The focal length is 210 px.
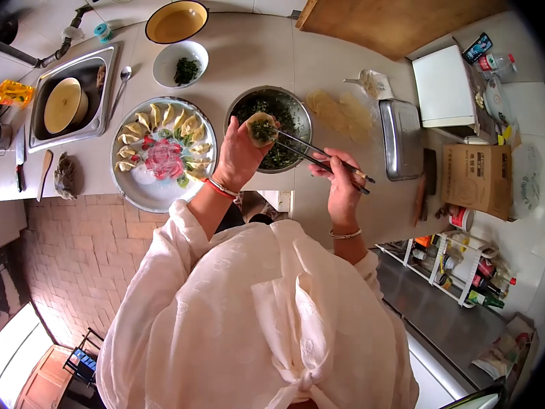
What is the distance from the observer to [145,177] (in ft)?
1.646

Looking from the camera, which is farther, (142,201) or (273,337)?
(142,201)

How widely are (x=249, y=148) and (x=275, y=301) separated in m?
0.290

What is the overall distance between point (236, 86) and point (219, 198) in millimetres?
345

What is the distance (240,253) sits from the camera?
0.248 metres

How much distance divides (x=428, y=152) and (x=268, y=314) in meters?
0.879

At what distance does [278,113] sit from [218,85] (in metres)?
0.186

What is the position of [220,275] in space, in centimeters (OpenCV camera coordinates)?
(-5.6, 7.9, 21.8)

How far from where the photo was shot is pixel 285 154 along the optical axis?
53.5 cm

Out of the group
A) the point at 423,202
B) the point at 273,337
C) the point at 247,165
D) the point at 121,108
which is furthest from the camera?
the point at 423,202

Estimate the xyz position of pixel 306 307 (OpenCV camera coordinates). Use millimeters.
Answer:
(33, 95, 175)

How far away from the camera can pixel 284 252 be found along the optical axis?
0.867ft

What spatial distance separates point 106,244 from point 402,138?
6.061 ft

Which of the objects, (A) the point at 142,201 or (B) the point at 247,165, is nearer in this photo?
(B) the point at 247,165

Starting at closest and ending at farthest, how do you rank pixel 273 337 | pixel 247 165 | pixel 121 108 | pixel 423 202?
pixel 273 337 → pixel 247 165 → pixel 121 108 → pixel 423 202

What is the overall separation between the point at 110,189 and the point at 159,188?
0.537 ft

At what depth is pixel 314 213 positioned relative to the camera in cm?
60.7

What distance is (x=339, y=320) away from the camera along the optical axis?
201 millimetres

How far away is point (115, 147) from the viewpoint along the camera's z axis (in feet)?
1.491

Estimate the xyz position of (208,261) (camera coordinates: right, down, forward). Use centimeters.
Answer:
(-7.8, 7.1, 24.3)

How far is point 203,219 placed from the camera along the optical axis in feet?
1.160

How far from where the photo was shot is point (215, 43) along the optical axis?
49.1cm
